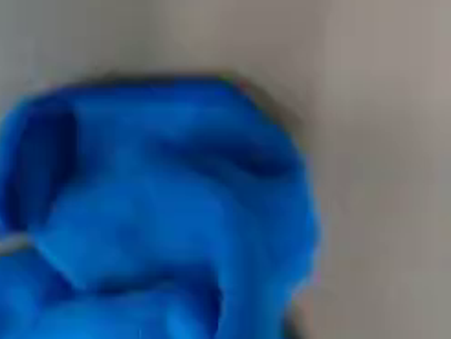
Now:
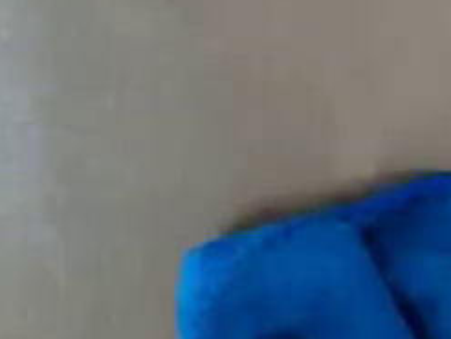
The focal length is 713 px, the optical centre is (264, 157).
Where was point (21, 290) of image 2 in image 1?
out of view
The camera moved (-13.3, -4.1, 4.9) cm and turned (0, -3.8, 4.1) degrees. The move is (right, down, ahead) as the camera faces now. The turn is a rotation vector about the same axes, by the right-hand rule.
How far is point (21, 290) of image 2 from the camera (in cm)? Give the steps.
Match in image 1: out of view, so can't triangulate
Depth by eye ≈ 20.2 cm
